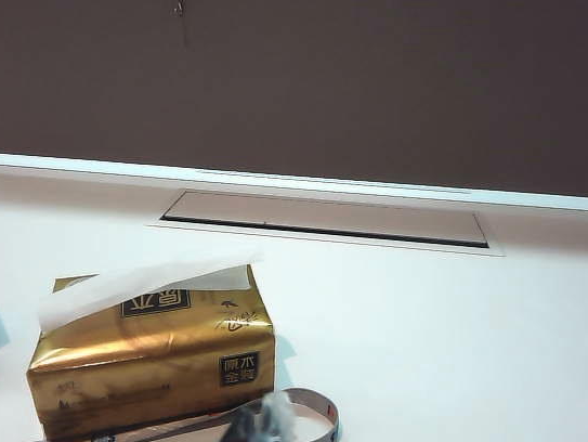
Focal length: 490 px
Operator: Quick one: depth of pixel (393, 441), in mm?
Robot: 296 mm
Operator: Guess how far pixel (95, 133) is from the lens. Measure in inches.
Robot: 26.4 in
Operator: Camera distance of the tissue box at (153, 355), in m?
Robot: 0.277 m
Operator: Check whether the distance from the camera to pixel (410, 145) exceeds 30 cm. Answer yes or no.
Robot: yes
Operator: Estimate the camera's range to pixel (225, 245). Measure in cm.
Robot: 52.1 cm
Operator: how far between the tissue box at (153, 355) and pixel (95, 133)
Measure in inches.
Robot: 18.7 in
